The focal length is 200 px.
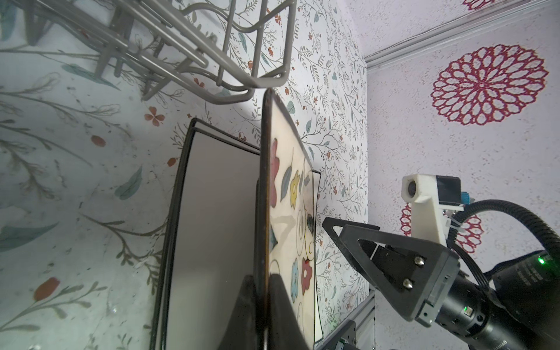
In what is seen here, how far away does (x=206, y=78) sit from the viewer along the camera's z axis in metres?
0.20

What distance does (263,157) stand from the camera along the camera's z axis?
89mm

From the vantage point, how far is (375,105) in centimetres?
70.8

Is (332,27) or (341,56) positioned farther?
(341,56)

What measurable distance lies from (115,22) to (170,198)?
12.8cm

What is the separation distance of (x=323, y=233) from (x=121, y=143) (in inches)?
13.35

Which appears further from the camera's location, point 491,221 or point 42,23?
point 491,221

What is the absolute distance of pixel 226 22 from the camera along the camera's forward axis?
222 mm

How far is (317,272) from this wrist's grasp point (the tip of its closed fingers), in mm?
295

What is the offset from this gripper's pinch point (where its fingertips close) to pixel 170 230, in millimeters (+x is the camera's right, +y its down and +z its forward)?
(-71, -10, 58)

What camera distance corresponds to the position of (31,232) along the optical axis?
0.11 meters

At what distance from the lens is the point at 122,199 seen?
0.14 metres

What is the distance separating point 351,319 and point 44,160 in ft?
1.92

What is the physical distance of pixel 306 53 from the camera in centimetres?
36.0

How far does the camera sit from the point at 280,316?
67 mm

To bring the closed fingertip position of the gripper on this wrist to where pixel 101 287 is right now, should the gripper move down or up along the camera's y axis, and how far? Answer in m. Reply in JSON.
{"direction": "down", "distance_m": 0.020}

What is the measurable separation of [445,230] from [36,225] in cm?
35.1

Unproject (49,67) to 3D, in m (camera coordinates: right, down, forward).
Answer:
(-0.128, -0.060, 0.117)

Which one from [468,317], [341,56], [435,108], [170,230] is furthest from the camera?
[435,108]

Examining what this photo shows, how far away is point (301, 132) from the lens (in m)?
0.33

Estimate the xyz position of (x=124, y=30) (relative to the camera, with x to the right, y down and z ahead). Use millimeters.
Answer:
(-102, -100, 145)

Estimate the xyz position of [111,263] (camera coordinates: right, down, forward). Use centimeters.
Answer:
(-10.4, 5.8, 13.4)

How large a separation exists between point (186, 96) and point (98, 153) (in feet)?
0.27

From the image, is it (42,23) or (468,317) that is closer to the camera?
(42,23)

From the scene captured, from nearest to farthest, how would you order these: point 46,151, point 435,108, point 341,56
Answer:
point 46,151
point 341,56
point 435,108

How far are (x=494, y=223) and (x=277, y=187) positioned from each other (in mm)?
688

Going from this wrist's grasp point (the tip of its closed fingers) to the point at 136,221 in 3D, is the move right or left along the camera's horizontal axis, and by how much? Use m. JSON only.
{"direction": "left", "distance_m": 0.093}
